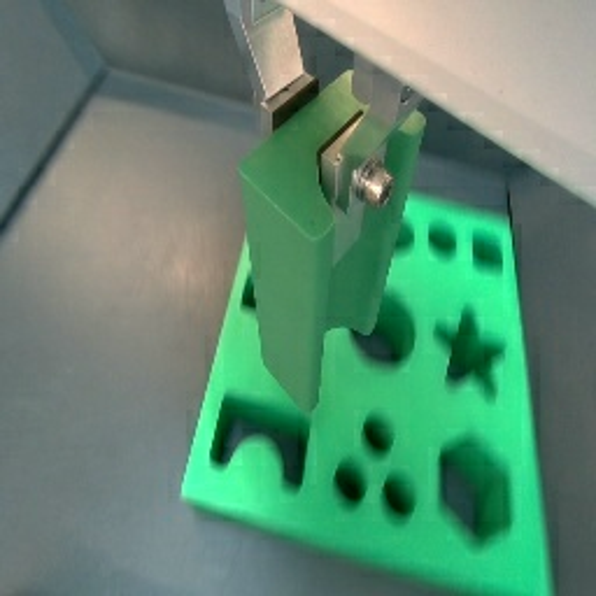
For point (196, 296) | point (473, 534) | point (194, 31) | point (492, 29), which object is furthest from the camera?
point (194, 31)

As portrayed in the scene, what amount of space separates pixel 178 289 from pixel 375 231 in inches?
9.24

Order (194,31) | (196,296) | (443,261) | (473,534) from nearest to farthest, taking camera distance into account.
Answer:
(473,534) < (443,261) < (196,296) < (194,31)

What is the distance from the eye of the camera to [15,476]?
26.8 centimetres

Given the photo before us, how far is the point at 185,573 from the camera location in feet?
0.822

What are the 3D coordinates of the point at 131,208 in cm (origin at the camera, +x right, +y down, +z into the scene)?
(-16.5, -6.9, 37.3)

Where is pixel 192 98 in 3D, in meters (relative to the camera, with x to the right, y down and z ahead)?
(-0.123, -0.185, 0.447)

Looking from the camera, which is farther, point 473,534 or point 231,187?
point 231,187

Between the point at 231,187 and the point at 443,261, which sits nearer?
the point at 443,261

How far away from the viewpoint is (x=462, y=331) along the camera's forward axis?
299 mm

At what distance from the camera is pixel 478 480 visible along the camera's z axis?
27.1 cm

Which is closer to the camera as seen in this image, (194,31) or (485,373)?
(485,373)

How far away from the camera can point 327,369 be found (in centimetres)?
26.5

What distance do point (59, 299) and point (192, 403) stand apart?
147 millimetres

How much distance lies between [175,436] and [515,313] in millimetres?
284

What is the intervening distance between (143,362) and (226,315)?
9.0cm

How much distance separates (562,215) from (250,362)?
0.316m

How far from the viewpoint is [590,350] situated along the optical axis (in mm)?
288

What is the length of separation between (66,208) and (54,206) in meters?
0.012

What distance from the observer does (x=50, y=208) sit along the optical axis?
36.6cm

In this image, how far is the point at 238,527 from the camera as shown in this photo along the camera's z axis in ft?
0.868

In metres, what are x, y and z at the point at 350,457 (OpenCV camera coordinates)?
(0.039, 0.080, 0.241)

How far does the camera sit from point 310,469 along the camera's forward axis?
0.777 ft
